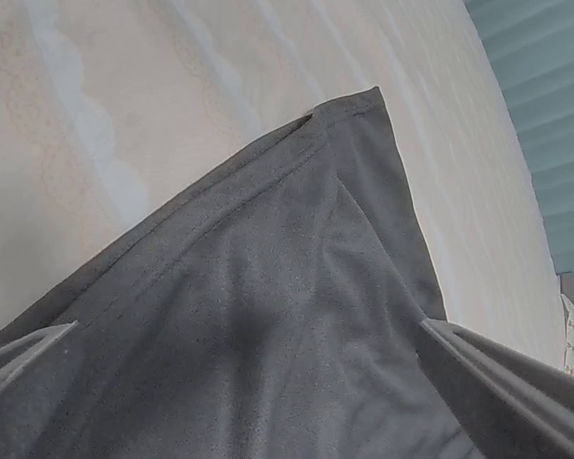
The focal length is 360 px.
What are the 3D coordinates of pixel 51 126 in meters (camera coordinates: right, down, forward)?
(-0.085, -0.035, 0.112)

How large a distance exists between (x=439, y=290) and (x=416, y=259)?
0.175ft

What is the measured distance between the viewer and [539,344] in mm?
756

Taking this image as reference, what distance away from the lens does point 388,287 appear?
24.4 cm

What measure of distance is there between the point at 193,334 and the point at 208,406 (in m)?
0.031

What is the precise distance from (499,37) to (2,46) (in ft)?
5.044

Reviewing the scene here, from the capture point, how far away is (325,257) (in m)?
0.204

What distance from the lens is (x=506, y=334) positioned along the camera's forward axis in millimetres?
523

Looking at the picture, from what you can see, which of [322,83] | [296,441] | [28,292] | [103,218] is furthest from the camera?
[322,83]

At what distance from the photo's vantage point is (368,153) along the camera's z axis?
25.6 cm

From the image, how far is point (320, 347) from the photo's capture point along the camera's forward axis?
19.6 centimetres

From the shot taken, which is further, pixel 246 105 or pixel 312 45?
pixel 312 45

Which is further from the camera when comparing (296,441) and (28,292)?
(296,441)

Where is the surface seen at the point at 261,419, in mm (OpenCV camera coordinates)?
(-10, 86, 160)

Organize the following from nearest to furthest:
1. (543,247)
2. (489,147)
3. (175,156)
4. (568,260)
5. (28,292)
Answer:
1. (28,292)
2. (175,156)
3. (489,147)
4. (543,247)
5. (568,260)

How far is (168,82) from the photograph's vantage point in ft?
0.490

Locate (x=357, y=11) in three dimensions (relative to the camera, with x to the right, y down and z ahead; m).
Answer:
(0.074, -0.206, 0.312)

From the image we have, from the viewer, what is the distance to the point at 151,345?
0.415 feet

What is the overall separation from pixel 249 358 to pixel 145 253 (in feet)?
0.213

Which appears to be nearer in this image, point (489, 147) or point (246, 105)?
point (246, 105)

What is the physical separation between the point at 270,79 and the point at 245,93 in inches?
1.08

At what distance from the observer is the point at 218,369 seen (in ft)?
0.479

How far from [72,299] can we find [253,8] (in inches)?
7.77
